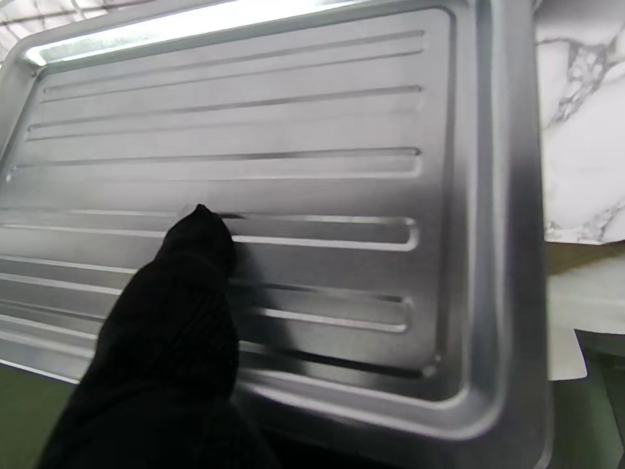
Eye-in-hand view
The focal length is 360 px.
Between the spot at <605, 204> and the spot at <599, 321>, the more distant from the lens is the spot at <599, 321>.
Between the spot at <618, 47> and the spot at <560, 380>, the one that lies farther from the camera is the spot at <560, 380>.
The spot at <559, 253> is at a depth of 77 centimeters.
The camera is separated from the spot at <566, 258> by 76 centimeters.
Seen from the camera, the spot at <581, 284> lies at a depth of 73 centimeters.
